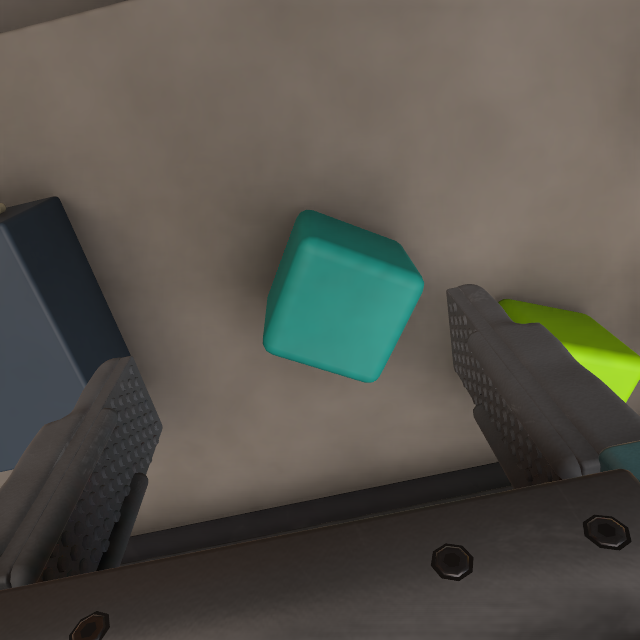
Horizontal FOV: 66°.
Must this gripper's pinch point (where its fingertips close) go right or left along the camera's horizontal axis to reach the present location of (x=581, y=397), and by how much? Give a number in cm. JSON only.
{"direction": "right", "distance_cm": 5.5}

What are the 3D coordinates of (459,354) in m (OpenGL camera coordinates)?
(0.041, -0.010, -0.144)

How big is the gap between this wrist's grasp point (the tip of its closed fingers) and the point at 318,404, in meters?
0.138

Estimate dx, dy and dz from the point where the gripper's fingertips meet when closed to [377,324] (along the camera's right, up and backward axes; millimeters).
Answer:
(31, 11, -50)

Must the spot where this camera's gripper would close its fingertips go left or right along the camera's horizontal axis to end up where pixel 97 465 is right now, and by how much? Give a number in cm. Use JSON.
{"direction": "left", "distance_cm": 4.5}

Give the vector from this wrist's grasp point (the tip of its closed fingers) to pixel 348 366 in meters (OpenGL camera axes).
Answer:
(0.019, -0.007, -0.058)

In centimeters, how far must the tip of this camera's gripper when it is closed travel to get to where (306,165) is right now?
11.2

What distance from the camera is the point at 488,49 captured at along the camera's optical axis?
8.27 inches

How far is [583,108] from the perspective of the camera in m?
0.222

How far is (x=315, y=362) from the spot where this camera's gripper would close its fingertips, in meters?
0.057

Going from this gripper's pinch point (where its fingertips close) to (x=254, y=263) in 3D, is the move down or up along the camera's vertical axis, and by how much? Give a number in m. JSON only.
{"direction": "up", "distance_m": 0.041}

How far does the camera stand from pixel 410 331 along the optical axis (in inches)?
10.54

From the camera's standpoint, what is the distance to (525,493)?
2.48 inches

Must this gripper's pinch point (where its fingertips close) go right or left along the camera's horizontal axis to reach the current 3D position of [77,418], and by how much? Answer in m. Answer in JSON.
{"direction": "left", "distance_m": 0.052}

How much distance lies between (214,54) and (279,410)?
0.601ft

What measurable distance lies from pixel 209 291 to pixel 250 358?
4.4cm

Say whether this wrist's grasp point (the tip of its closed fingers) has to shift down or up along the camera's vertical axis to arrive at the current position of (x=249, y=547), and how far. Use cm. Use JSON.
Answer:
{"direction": "down", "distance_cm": 1.7}

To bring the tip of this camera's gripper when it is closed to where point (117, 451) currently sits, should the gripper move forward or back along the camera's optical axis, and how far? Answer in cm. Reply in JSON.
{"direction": "back", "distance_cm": 2.7}

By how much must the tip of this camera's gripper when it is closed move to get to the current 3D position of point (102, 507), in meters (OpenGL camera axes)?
(-0.043, -0.030, 0.040)

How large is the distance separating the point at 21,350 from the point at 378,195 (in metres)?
0.171
